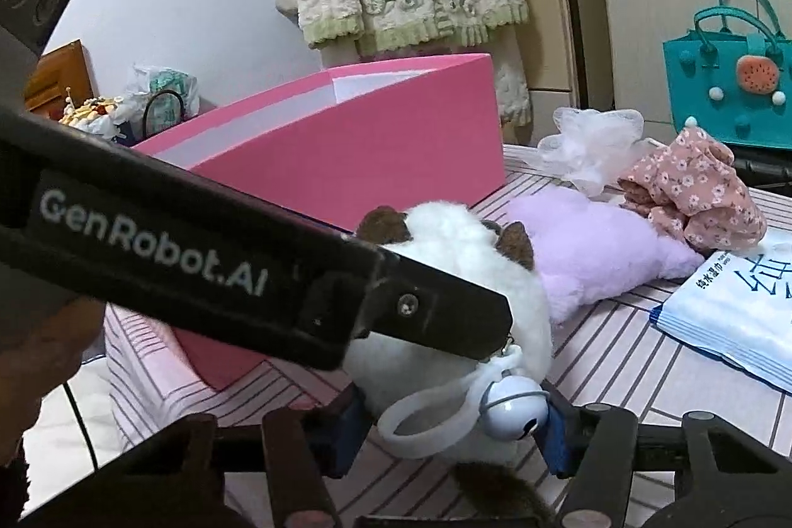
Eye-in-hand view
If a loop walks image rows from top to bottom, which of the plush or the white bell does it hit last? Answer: the white bell
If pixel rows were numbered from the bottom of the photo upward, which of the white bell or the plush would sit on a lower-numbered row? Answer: the white bell
